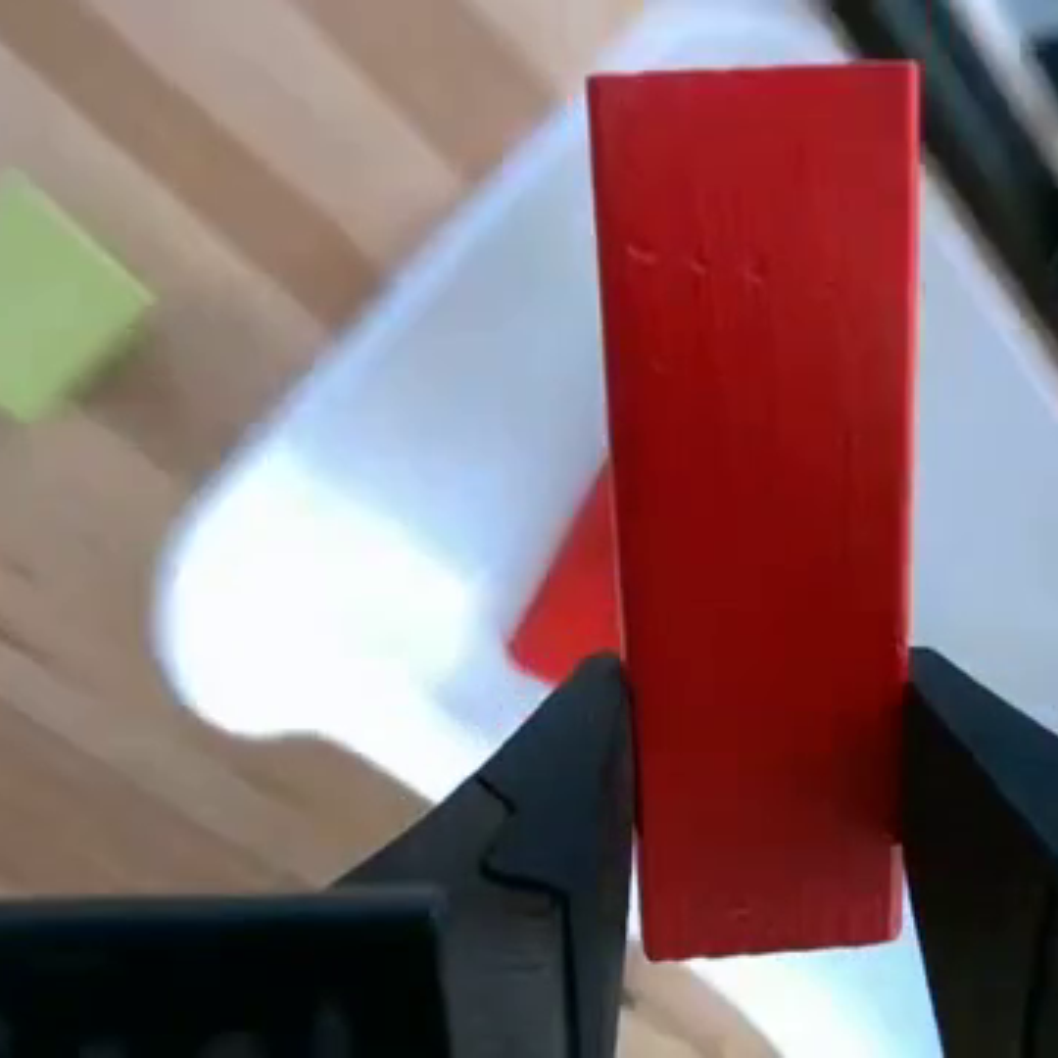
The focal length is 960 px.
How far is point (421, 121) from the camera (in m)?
0.21
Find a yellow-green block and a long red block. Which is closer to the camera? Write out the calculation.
Yellow-green block: pixel (19, 307), depth ≈ 16.1 cm
Long red block: pixel (750, 160), depth ≈ 8.0 cm
Depths: 8.0 < 16.1
Closer: long red block
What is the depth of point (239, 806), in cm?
22.9
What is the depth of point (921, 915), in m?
0.08
